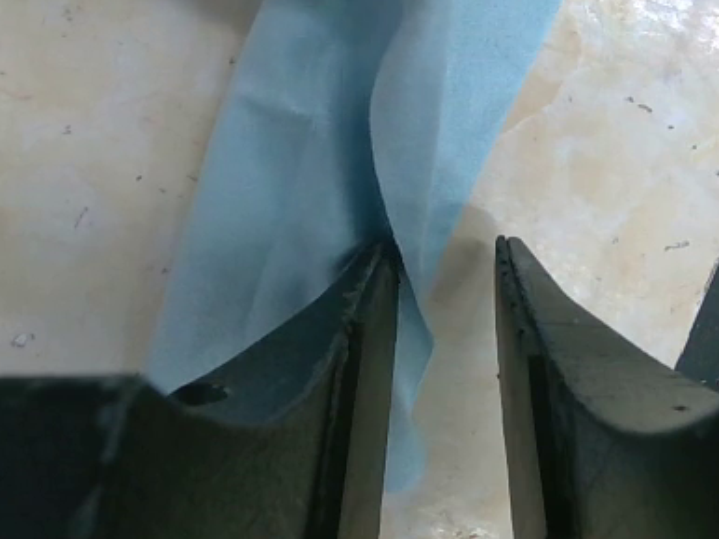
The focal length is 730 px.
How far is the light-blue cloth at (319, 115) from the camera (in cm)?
15.0
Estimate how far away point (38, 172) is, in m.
0.14
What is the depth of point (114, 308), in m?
0.15
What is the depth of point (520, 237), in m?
0.16
